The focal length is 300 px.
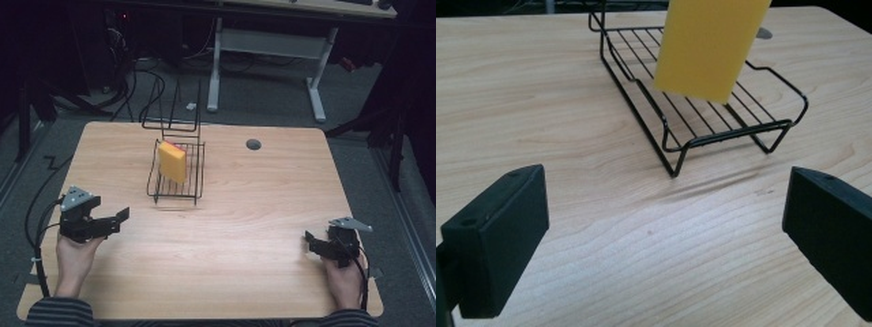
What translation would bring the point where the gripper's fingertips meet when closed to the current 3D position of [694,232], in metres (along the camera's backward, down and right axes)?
(-0.108, 0.044, 0.026)

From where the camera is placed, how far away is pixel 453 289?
6.0cm

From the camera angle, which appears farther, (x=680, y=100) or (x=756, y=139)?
(x=680, y=100)

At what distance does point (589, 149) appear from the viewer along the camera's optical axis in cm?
25.5

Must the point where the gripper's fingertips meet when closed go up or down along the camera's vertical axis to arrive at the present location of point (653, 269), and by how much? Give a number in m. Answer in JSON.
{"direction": "down", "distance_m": 0.063}

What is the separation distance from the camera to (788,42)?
0.478 metres

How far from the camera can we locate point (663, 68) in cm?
24.9

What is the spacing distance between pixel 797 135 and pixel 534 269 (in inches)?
11.20

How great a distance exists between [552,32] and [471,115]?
174mm

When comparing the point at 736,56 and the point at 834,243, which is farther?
the point at 736,56

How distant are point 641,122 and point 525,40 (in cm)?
19.0

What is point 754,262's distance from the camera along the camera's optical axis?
215 mm

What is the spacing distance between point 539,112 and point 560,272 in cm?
15.4

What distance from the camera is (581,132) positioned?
0.265m

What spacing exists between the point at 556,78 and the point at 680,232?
20.9 centimetres

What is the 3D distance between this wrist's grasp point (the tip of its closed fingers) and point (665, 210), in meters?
0.119

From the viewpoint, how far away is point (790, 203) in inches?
3.74

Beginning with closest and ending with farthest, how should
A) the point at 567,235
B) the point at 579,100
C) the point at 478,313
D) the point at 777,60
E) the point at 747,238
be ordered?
the point at 478,313, the point at 567,235, the point at 747,238, the point at 579,100, the point at 777,60

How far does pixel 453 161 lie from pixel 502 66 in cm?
13.4

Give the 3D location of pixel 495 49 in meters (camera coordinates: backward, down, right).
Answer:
(-0.323, -0.129, -0.179)

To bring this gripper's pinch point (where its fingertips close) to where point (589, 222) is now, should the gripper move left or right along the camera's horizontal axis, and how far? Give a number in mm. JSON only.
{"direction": "left", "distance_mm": 50}

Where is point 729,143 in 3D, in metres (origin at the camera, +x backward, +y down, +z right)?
(-0.293, -0.019, 0.073)

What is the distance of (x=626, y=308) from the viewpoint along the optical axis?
0.178m

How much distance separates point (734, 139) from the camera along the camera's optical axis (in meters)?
0.299

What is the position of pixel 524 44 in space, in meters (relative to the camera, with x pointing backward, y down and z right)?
(-0.341, -0.141, -0.154)

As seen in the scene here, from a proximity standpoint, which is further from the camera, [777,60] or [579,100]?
[777,60]

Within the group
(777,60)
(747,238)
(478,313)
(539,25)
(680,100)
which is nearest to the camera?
(478,313)
